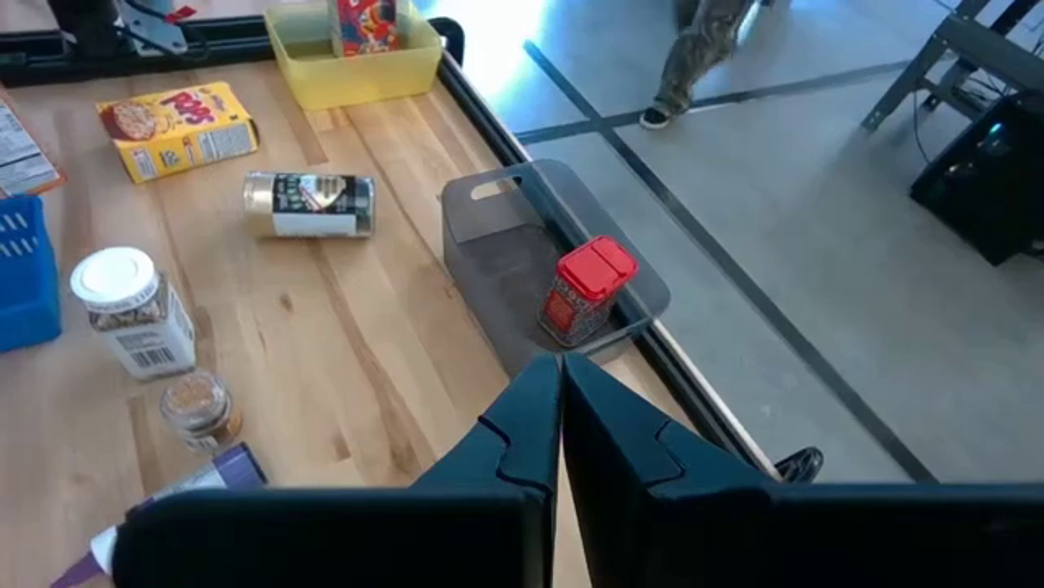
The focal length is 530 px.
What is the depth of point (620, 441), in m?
0.069
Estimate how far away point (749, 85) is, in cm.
263.8
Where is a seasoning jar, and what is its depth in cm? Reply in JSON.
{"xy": [124, 293], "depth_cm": 32.8}
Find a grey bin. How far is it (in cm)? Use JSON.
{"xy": [513, 229], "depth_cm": 57.4}
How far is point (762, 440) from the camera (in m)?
1.464
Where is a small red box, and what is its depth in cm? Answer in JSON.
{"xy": [596, 270], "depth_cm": 44.4}
